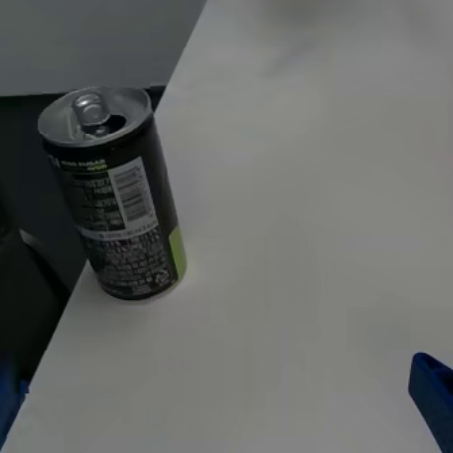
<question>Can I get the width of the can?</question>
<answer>1.9 inches.</answer>
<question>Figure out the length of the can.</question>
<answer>4.3 inches.</answer>
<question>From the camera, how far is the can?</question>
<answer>9.3 inches.</answer>
